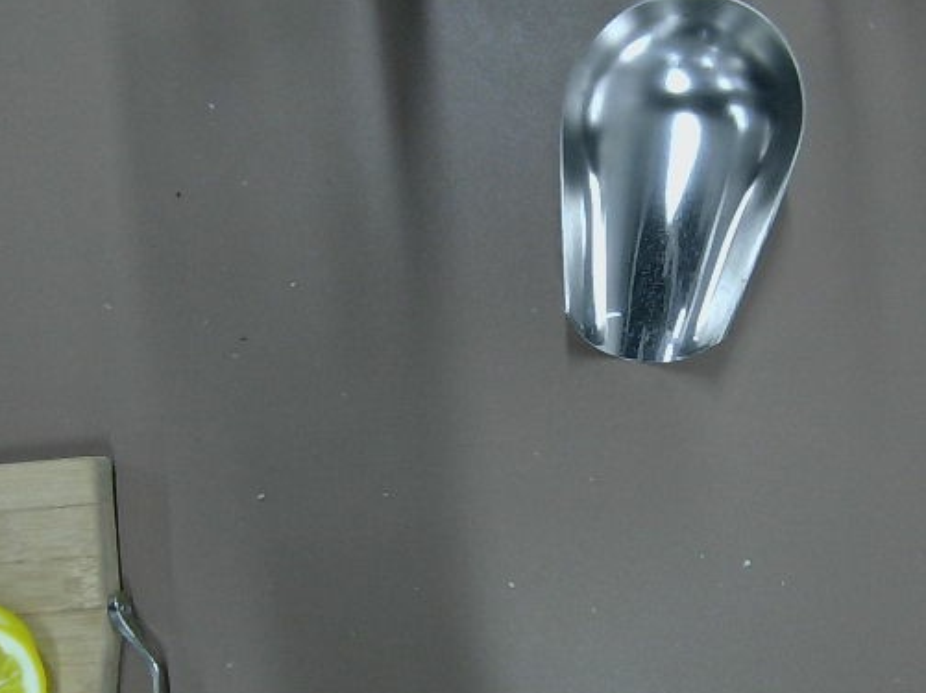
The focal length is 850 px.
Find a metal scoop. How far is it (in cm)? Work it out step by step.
Location: (682, 122)
Edge pixels: (562, 157), (793, 157)
Size in the image = 793 - 562 = 231 px
Physical size ≈ 9.4 cm
Depth = focal length · physical size / size in the image = 850 · 9.4 / 231 = 34.6 cm
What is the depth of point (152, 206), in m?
0.392
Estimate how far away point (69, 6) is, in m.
0.399
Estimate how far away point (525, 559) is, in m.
0.378
